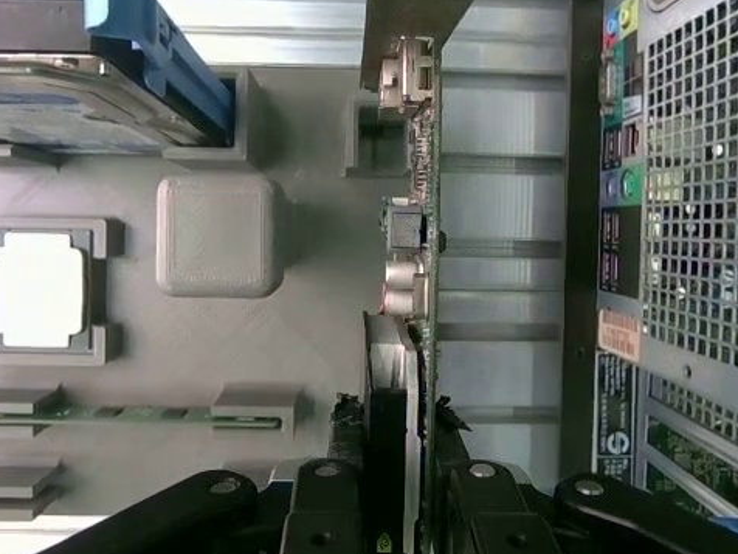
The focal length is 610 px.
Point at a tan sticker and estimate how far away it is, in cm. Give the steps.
Location: (619, 331)
Edge pixels: (619, 314), (619, 356)
Apparent size = 356 - 314 = 42 px
Physical size ≈ 1.7 cm
Depth = focal length · physical size / apparent size = 610 · 1.7 / 42 = 24.7 cm
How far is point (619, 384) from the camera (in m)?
0.274
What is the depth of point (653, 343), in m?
0.224
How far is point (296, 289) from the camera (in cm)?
28.2
